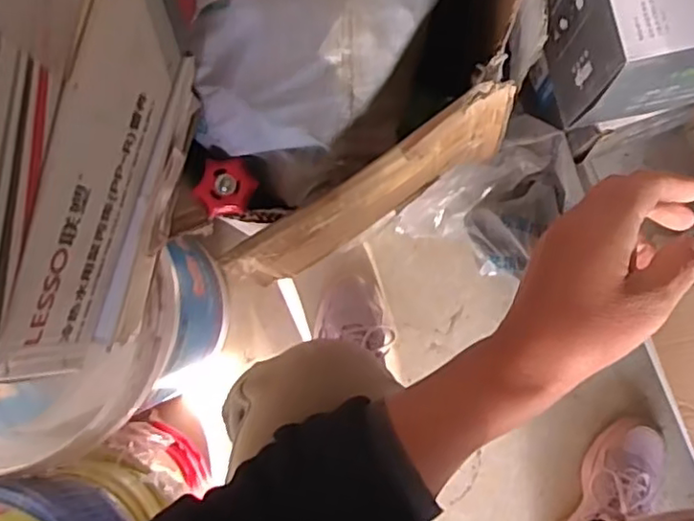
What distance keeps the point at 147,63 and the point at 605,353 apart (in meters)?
0.319

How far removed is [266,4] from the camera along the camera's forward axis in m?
0.499

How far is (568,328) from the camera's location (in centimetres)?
30.7

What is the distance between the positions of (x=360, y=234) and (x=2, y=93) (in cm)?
41.5

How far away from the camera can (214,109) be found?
1.822 ft

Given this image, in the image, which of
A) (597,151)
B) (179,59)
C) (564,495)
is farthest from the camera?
(564,495)

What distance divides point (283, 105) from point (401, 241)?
0.406 m

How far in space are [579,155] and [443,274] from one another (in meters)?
0.287

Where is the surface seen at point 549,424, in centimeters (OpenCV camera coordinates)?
(28.0, 22.7, 86.2)

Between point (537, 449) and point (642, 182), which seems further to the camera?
point (537, 449)

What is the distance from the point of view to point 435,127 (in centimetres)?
52.0

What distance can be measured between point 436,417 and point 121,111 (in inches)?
10.19

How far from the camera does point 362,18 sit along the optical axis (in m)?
0.527

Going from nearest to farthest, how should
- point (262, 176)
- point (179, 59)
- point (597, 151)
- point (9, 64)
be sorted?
point (9, 64) < point (179, 59) < point (262, 176) < point (597, 151)

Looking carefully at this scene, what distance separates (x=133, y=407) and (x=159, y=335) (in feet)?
0.220

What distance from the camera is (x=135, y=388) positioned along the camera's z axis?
0.569 metres

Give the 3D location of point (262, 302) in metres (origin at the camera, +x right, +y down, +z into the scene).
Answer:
(-0.121, 0.060, 0.909)

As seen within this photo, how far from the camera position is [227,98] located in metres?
0.540

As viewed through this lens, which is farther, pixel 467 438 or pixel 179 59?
pixel 179 59

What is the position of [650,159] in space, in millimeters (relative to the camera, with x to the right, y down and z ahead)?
(380, -126, 777)

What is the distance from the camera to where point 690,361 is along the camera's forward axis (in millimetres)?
672

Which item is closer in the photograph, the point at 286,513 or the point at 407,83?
the point at 286,513

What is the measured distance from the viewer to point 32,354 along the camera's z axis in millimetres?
374
